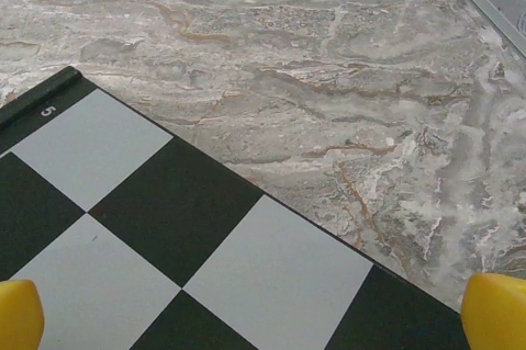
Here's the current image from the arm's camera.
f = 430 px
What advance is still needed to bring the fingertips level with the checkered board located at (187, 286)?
About 2.1 cm along the axis.
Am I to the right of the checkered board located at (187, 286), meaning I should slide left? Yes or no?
yes
